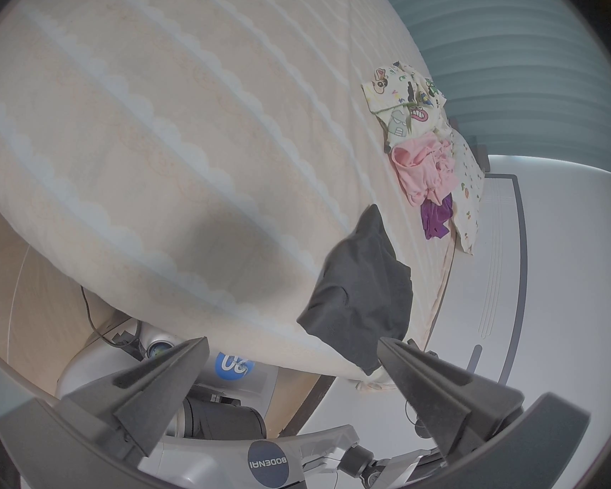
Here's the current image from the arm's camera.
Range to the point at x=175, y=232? Roughly 11.5 centimeters
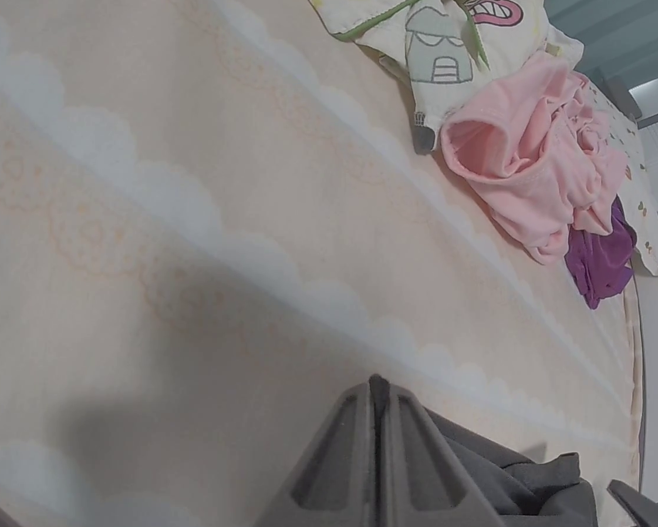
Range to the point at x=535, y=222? Roughly 17.1 centimeters
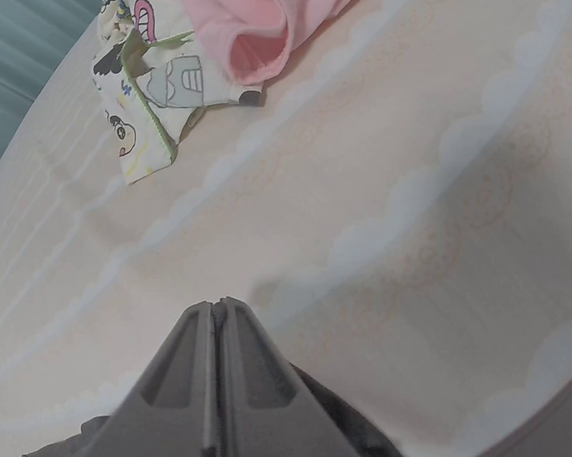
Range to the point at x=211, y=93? Roughly 13.7 centimeters
